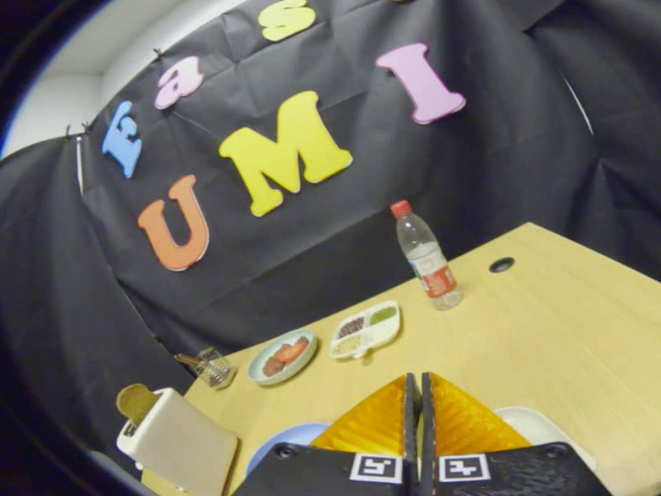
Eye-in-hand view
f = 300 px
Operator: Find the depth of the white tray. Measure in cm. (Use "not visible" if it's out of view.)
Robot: 16.4 cm
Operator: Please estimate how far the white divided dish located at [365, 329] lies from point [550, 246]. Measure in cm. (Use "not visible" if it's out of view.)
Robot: 43.4 cm
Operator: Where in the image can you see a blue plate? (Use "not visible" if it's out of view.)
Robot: [289, 435]
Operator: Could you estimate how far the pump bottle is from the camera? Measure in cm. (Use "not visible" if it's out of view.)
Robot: not visible
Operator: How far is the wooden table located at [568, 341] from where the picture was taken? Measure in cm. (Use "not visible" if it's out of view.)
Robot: 25.7 cm
